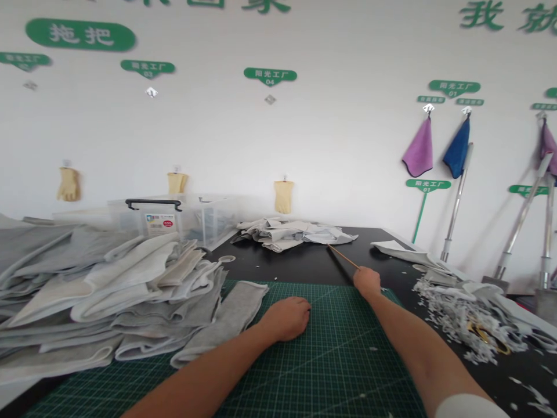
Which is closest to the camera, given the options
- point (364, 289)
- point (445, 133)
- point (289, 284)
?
point (364, 289)

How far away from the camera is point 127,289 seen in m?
0.384

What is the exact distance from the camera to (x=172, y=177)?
146.5 cm

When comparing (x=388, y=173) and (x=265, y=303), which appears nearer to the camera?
(x=265, y=303)

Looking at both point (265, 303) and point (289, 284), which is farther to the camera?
point (289, 284)

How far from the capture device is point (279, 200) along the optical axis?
1326 millimetres

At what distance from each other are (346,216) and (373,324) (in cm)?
96.4

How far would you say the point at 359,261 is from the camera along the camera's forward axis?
828 millimetres

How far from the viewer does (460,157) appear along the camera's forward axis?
1.023 m

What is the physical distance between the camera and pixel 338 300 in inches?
18.40

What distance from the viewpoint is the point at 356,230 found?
1.171 meters

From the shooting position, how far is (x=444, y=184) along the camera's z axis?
1.121 metres

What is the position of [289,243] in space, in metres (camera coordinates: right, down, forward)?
(0.057, 0.218, 0.861)

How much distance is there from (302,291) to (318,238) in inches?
18.01

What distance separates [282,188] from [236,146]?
47.3 cm

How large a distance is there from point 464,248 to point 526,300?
3.621 feet

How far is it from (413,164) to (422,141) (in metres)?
0.191

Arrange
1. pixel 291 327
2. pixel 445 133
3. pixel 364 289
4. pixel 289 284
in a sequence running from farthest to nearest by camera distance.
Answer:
pixel 445 133
pixel 289 284
pixel 364 289
pixel 291 327

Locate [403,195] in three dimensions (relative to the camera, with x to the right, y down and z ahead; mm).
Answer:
(921, -135, 1183)

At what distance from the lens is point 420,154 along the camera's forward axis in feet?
3.412

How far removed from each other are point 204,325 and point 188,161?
1315 mm

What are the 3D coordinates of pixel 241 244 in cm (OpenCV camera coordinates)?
(-19.5, 26.1, 103.6)

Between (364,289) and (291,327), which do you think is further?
(364,289)
